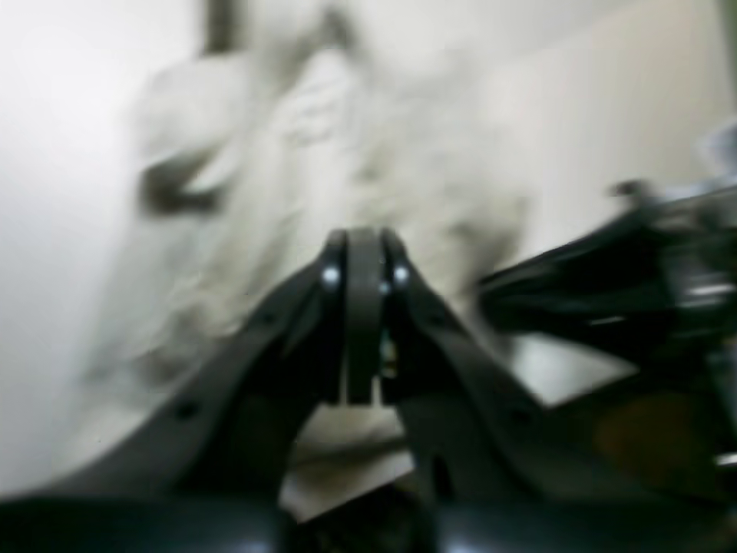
Question: For my depth test, please say which of point (713, 92) and point (496, 84) is the farther object. Answer in a sentence.
Answer: Checking point (713, 92) against point (496, 84), the farther from the camera turns out to be point (713, 92).

Question: How much further from the lens than point (636, 84) is point (702, 63) in centimeters? Answer in a sentence.
Answer: The depth of point (702, 63) exceeds that of point (636, 84) by 6.6 centimeters.

Question: Order point (603, 136) and point (522, 408) by distance to the camera: which is closest? Answer in a sentence.
Answer: In this photo, of point (603, 136) and point (522, 408), the one closer to the camera is point (522, 408).

Question: How much distance separates the camera from point (609, 131) in centimeters? Answer in a sentence.
Answer: Judging by eye, point (609, 131) is 34.6 centimeters from the camera.

Question: Could you tell me how far apart point (496, 84) and point (636, 84) really are in centimeters? Answer in a sentence.
Answer: Point (636, 84) lies at a distance from point (496, 84) of about 17.6 centimeters.

Question: How distant is point (702, 63) from point (522, 408) in centimeters? Answer in a sentence.
Answer: The distance of point (522, 408) from point (702, 63) is about 54.9 centimeters.

